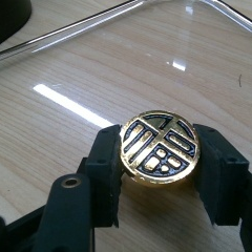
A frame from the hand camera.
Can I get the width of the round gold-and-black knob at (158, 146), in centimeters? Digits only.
2.6
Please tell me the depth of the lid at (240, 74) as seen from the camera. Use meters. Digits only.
0.148
